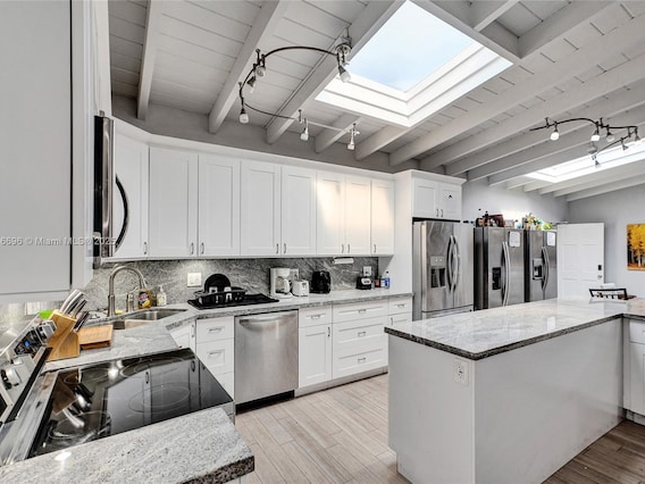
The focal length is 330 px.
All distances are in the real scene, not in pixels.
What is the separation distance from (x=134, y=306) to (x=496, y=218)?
15.9 feet

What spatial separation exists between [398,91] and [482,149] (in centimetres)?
190

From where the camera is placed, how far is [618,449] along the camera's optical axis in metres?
2.27

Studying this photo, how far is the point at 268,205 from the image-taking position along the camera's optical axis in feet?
10.9

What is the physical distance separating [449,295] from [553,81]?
96.3 inches

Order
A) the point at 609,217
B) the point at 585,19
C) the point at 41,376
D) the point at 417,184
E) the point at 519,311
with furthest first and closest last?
1. the point at 609,217
2. the point at 417,184
3. the point at 519,311
4. the point at 585,19
5. the point at 41,376

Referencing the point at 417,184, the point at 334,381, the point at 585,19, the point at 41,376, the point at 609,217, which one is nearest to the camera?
the point at 41,376

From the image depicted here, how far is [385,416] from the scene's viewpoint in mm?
2807

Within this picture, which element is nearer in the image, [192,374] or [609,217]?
[192,374]

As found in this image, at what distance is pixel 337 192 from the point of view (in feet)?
12.4

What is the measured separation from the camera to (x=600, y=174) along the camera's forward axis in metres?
5.71

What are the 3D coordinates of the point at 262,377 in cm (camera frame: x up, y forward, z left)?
(-122, 298, 53)

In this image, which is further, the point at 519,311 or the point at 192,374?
the point at 519,311

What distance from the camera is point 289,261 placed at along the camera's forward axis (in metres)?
3.80

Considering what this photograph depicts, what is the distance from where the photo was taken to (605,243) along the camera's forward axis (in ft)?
21.3

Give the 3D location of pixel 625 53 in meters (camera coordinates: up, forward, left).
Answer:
(1.47, 2.50, -2.36)

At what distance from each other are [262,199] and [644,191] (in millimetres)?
7214

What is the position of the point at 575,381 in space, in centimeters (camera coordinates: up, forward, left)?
(-94, 218, -171)

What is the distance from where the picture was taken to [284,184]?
3.43 meters

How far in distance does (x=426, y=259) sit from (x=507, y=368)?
7.01 feet

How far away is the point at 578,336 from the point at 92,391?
9.16 feet

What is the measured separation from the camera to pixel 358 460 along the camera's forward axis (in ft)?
7.35
